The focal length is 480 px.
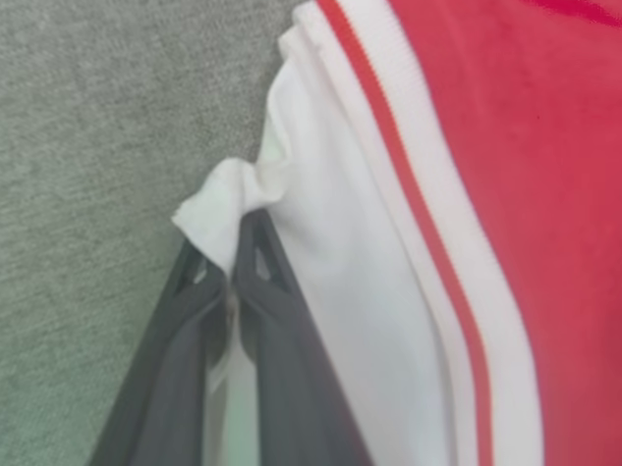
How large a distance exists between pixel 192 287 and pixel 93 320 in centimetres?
3.1

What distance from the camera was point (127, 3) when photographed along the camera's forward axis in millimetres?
93

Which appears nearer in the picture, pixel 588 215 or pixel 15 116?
pixel 15 116

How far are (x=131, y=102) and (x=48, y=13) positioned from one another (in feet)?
0.082

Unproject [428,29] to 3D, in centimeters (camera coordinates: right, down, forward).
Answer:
(2.6, -4.4, 10.4)

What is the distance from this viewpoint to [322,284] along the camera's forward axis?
0.102 metres

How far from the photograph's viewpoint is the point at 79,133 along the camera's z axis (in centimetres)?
9.4

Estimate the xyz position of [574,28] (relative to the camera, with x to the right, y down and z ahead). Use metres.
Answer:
(0.061, -0.048, 0.114)

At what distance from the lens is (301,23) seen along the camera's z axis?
101mm

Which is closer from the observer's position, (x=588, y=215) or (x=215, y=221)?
(x=215, y=221)

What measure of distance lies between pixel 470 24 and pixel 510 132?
0.026 metres

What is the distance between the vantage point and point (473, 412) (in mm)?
110

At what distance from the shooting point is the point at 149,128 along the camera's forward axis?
0.097m

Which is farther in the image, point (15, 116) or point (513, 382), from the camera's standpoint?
point (513, 382)

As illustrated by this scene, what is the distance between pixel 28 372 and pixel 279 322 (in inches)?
2.36

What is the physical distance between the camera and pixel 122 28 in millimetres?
93

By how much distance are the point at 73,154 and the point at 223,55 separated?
38mm

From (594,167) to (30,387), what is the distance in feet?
0.440

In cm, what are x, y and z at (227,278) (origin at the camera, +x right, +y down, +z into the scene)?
(-1.5, 0.8, 8.7)

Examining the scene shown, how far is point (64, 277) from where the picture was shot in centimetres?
9.6

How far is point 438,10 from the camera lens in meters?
0.105
